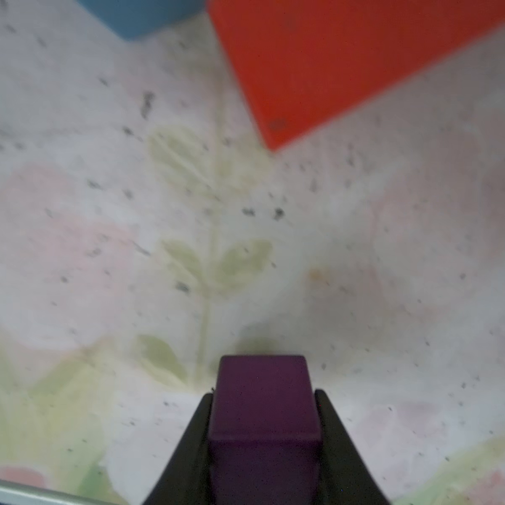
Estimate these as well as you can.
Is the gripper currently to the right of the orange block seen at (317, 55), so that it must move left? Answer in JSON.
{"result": false}
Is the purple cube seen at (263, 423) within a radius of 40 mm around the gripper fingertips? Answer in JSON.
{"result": true}
